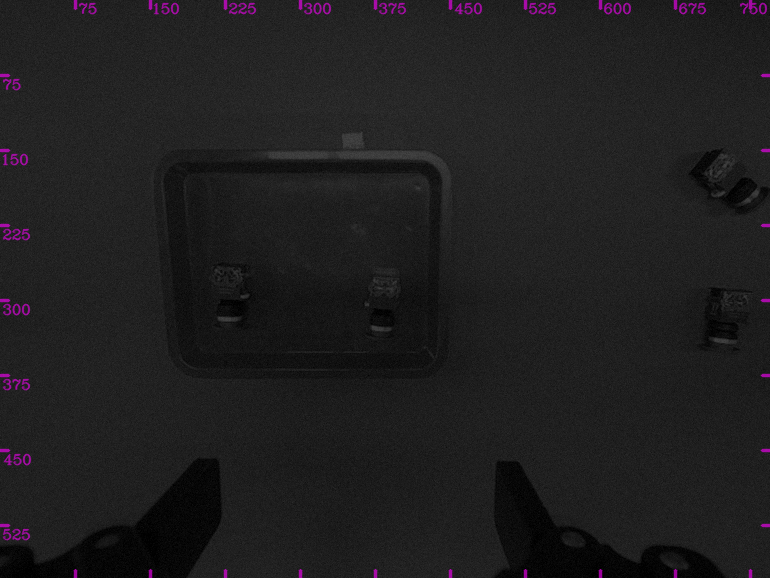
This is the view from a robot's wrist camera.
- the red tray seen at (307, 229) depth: 54.6 cm
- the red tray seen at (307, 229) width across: 33.0 cm
